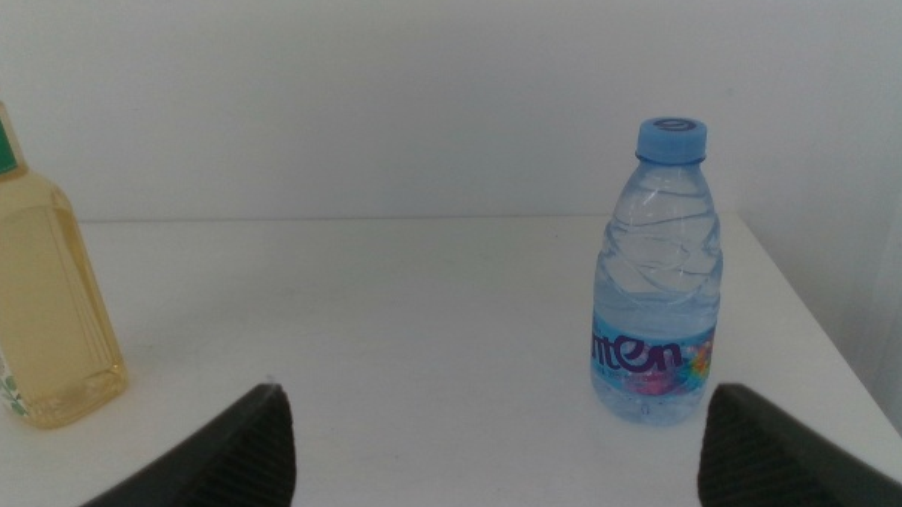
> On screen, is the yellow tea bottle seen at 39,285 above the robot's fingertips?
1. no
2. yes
2
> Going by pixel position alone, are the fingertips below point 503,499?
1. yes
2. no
2
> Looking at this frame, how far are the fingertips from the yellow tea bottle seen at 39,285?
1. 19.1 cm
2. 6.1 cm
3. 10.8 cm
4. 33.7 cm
4
